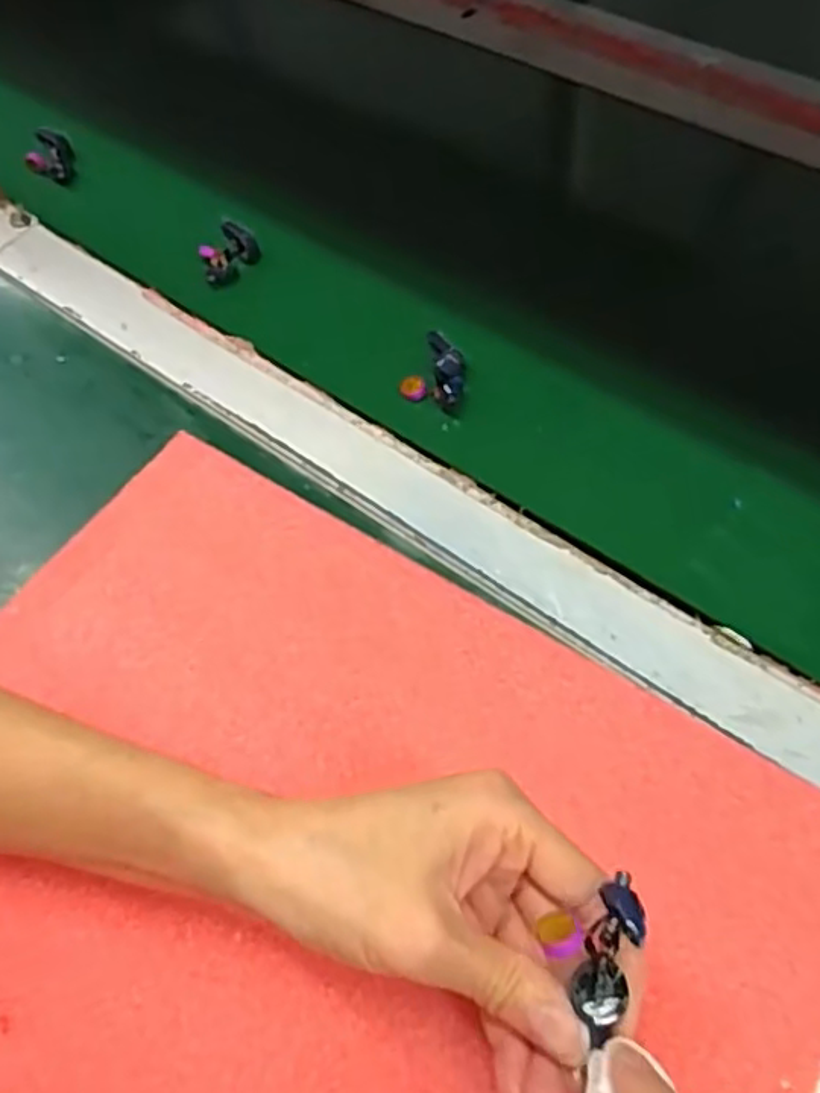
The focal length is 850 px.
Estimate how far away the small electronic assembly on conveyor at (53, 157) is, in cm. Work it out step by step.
Edges: (26, 152), (76, 173)
True size: about 3.4 cm
Size in the image = sqrt((76 - 26)^2 + (173 - 152)^2) = 54 px
Depth = focal length * true size / size in the image = 850 * 3.4 / 54 = 53.5 cm
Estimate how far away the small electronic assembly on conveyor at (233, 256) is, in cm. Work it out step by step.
Edges: (205, 276), (255, 237)
True size: about 3.5 cm
Size in the image = sqrt((255 - 205)^2 + (276 - 237)^2) = 63 px
Depth = focal length * true size / size in the image = 850 * 3.5 / 63 = 47.2 cm
